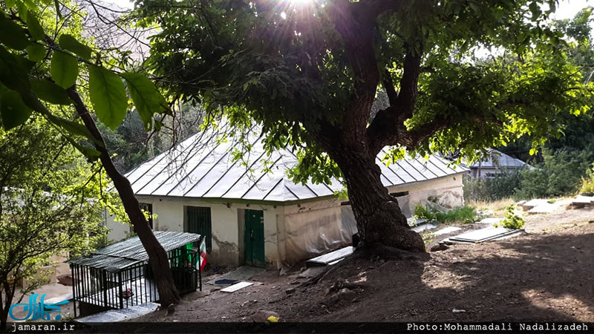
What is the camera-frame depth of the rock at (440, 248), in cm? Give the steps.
Opposite edges: (430, 248), (449, 246)
Physical size across the line of sight ≈ 39.1 cm
Size in pixels = √((449 − 430)² + (248 − 246)²) = 19 px
Focal length ≈ 470 px
Depth = focal length × physical size ÷ size in pixels = 470 × 39.1 ÷ 19 = 967.2 cm
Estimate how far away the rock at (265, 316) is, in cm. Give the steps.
Opposite edges: (251, 316), (279, 316)
Physical size across the line of sight ≈ 38.8 cm
Size in pixels = 279 − 251 = 28 px
Depth = focal length × physical size ÷ size in pixels = 470 × 38.8 ÷ 28 = 651.3 cm
